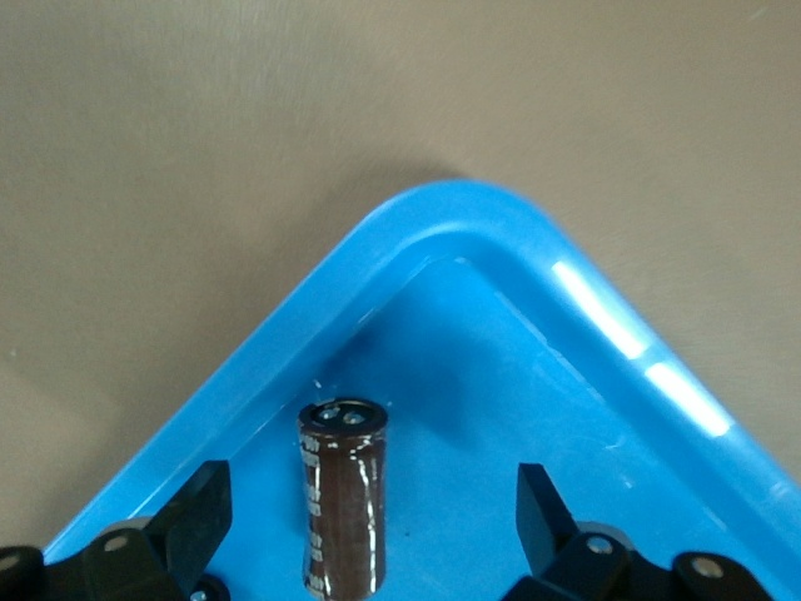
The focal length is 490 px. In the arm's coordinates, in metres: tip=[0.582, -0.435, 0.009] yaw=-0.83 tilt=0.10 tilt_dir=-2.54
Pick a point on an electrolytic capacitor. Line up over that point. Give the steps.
Electrolytic capacitor: pixel (343, 495)
Going straight down, the gripper lands at: (374, 489)
Offset right in the image: about -0.008 m
Offset up in the image: about 0.010 m
Image right, in the arm's axes = (cos(yaw), sin(yaw)) = (cos(-0.83), sin(-0.83)) = (0.675, -0.738)
Image up, in the arm's axes = (-sin(yaw), cos(yaw)) = (0.738, 0.675)
Move = offset right * image right + offset up * image up = -0.008 * (0.675, -0.738) + 0.010 * (0.738, 0.675) = (0.002, 0.013) m
New position = tip + move = (0.582, -0.435) + (0.002, 0.013) = (0.584, -0.422) m
Distance to move = sqrt(0.002^2 + 0.013^2) = 0.013 m
Lined up before moving (within 0.02 m)? 0.013 < 0.02, so yes
